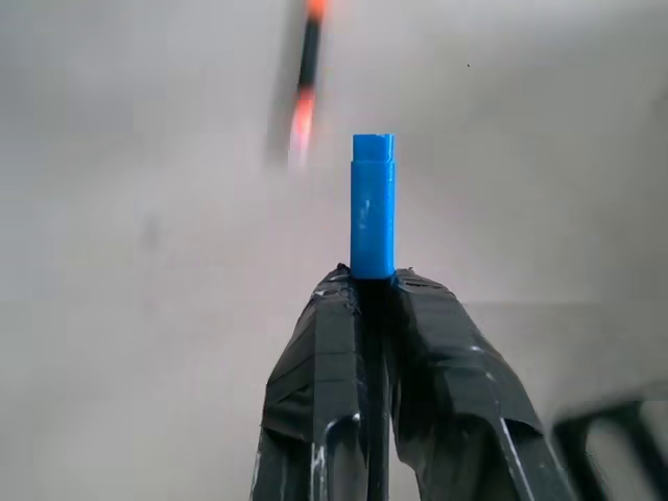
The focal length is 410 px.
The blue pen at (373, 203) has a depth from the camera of 9 cm.
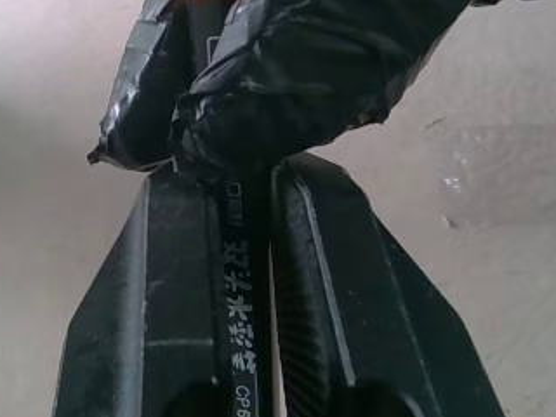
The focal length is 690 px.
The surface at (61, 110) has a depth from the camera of 27 cm.
